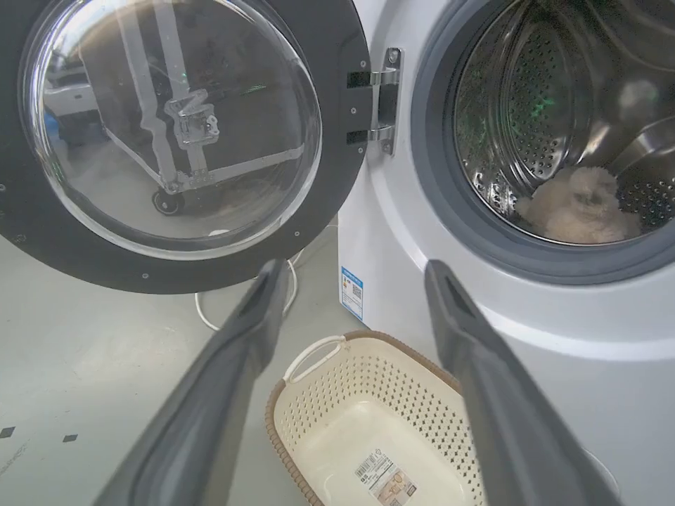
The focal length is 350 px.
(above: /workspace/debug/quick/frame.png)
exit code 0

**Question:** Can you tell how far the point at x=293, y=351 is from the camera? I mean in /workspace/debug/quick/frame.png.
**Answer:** The camera sees the point at x=293, y=351 at a depth of 0.731 m.

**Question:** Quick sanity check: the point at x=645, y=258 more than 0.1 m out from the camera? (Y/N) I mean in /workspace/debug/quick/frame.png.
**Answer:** Y.

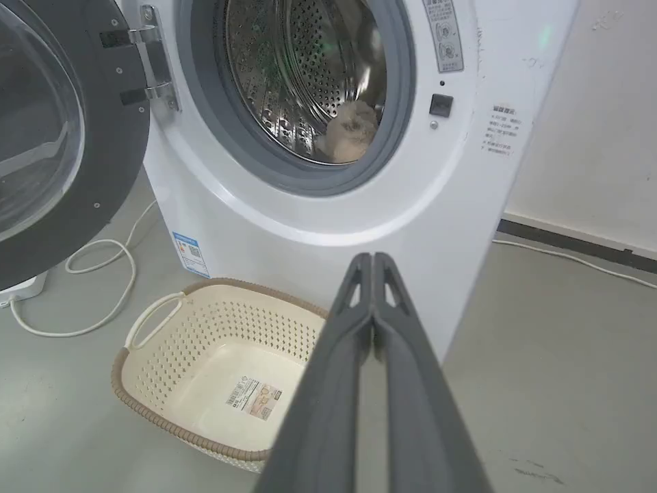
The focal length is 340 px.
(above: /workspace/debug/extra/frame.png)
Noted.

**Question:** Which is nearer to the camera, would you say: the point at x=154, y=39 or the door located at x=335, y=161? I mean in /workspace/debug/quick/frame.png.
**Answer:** Of the point at x=154, y=39 and the door located at x=335, y=161, the camera is closer to the point at x=154, y=39.

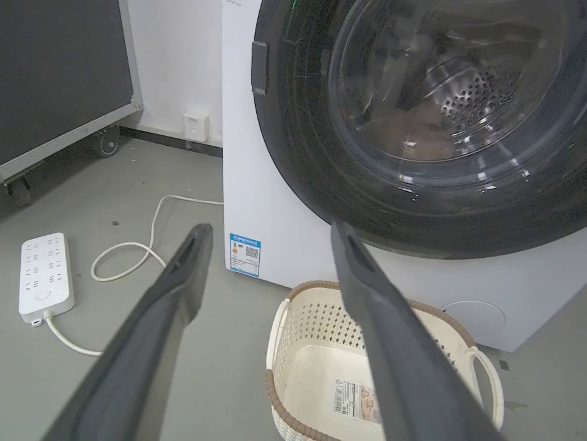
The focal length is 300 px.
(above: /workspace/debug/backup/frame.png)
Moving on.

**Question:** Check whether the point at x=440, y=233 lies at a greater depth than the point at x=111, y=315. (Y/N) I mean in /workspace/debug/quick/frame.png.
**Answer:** N.

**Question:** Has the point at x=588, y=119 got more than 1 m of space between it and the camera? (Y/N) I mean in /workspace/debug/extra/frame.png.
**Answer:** N.

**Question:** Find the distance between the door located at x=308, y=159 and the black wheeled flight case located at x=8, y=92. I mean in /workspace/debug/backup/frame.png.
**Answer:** Between the door located at x=308, y=159 and the black wheeled flight case located at x=8, y=92, the distance is 0.780 m.

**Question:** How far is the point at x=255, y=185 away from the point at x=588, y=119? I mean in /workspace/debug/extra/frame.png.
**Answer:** The straight-line distance between the point at x=255, y=185 and the point at x=588, y=119 is 0.764 m.

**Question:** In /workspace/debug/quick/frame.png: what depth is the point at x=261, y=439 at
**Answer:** The distance between the lens and the point at x=261, y=439 is 0.583 m.

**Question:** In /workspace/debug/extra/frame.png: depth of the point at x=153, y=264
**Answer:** The distance from the camera to the point at x=153, y=264 comes out to 0.888 m.

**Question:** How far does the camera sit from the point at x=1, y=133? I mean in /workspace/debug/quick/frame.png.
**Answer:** The point at x=1, y=133 lies at roughly 0.320 m from the camera.

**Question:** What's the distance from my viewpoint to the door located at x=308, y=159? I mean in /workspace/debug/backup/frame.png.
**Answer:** Along the camera's viewing axis, the door located at x=308, y=159 is 0.446 m out.

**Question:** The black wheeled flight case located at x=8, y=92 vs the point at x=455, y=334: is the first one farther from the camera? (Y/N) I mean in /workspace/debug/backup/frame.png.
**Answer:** Y.

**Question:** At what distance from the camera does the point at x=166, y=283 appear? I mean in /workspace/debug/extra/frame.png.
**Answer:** The distance from the camera to the point at x=166, y=283 comes out to 0.835 m.

